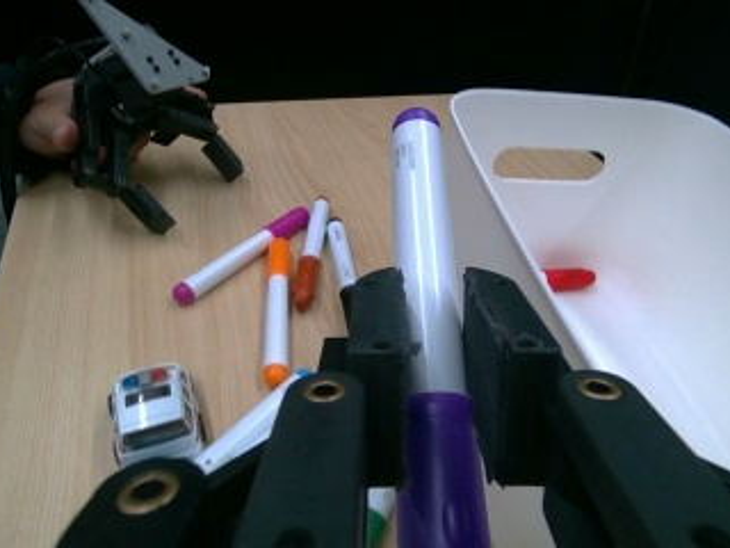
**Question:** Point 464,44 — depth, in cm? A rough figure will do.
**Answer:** 122 centimeters

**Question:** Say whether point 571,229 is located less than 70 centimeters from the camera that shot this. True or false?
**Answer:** true

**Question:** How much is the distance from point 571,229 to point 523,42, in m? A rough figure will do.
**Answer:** 1.11 meters

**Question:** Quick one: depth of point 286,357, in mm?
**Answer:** 307 millimeters

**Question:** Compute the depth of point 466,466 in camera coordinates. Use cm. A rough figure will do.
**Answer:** 8 centimeters

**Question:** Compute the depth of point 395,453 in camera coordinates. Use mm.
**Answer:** 74 millimeters

